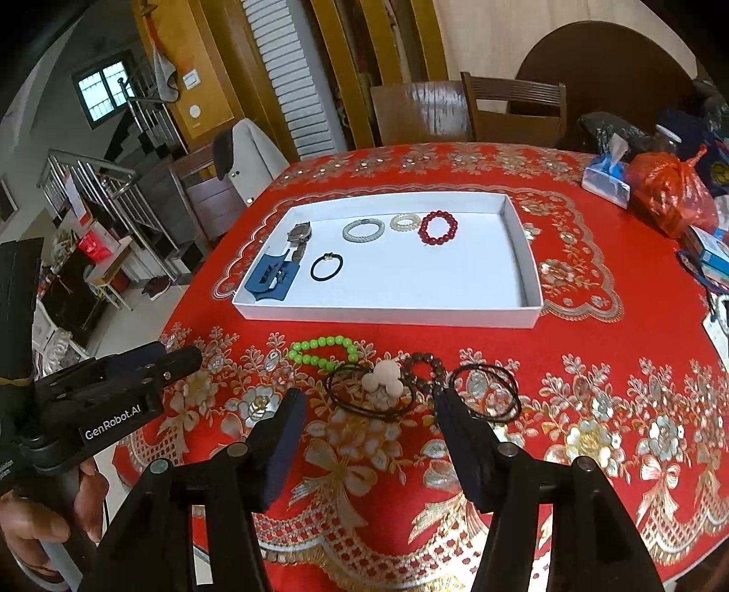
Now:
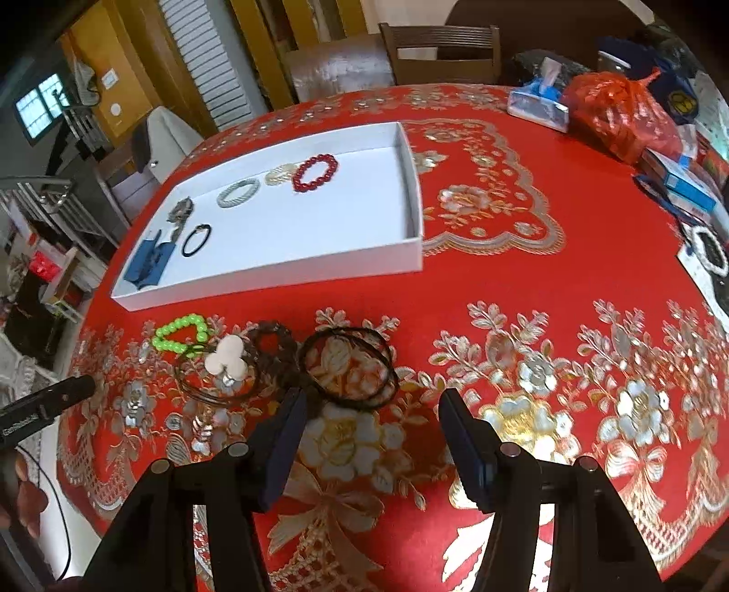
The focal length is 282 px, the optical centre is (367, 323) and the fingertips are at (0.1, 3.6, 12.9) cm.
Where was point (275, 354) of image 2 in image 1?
[429, 379]
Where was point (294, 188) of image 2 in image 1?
[421, 239]
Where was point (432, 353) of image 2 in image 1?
[541, 387]
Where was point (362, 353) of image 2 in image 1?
[495, 384]
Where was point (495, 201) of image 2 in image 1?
[577, 276]
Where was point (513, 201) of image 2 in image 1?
[590, 277]
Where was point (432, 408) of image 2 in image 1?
[541, 424]
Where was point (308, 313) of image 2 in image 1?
[449, 349]
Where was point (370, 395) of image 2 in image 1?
[502, 413]
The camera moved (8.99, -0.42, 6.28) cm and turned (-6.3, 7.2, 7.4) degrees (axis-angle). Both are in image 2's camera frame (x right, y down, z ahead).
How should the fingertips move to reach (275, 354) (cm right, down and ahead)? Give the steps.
Same point in image 1: (429, 379)
Lens distortion: small
With the camera's turn undone = (429, 379) rotated by (6.3, -7.2, -7.4) degrees = (397, 341)
Disparity in x = 397 - 275 = 122 px
Pixels from centre = 397 - 367 = 30 px
Depth = (focal length * move right - pixels from centre * move ahead) / disparity = (282 * 8.99 - 30 * 6.28) / 122 = (2535.18 - 188.4) / 122 = 2346.78 / 122 = 19.2 cm
Right of the camera ≈ -6.5 cm
Down from the camera ≈ 2.2 cm
Offset = (right, down, depth) - fingertips = (-6.5, 2.2, 19.2) - (0.1, 3.6, 12.9) = (-6.6, -1.4, 6.3) cm
Between the fingers? no
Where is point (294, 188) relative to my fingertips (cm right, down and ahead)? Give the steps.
Same point in image 1: (421, 239)
Lens distortion: too large to triangulate
Depth ≈ 27.5 cm
Right of the camera ≈ -8.0 cm
Down from the camera ≈ -14.7 cm
Offset = (right, down, depth) - fingertips = (-8.0, -14.7, 27.5) - (0.1, 3.6, 12.9) = (-8.1, -18.3, 14.6) cm
Between the fingers? no
